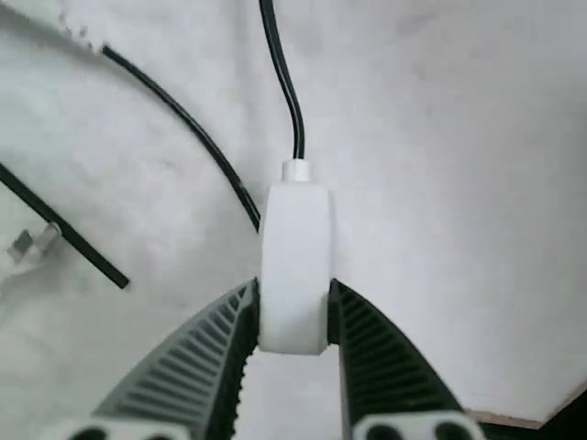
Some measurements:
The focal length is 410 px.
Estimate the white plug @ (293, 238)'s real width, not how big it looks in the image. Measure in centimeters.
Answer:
Close to 2.1 centimeters.
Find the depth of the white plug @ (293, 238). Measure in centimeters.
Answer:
About 12.3 centimeters.
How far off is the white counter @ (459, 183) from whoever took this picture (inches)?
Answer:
Around 6.4 inches.
